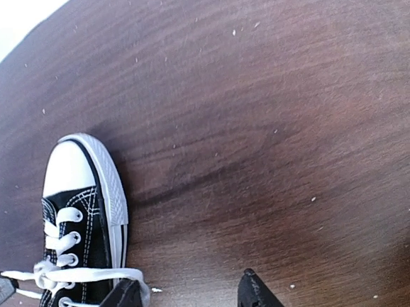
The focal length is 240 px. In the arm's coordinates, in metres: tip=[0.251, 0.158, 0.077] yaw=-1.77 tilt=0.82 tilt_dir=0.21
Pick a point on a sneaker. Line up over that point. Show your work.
Sneaker: pixel (82, 228)
Going straight down, the gripper lands at: (231, 260)
Gap right in the picture: about -0.098 m
Gap up in the picture: about 0.022 m
Picture right, in the arm's axes = (cos(yaw), sin(yaw)) = (cos(-1.77), sin(-1.77)) = (-0.198, -0.980)
Picture up, in the arm's axes = (-sin(yaw), cos(yaw)) = (0.980, -0.198)
Move = gap right * picture right + gap up * picture up = -0.098 * (-0.198, -0.980) + 0.022 * (0.980, -0.198) = (0.041, 0.092) m
Target = tip + move = (0.251, 0.158) + (0.041, 0.092) = (0.292, 0.250) m
Distance to move = sqrt(0.041^2 + 0.092^2) = 0.101 m
Lined up before moving (within 0.02 m)? 0.101 >= 0.02, so no
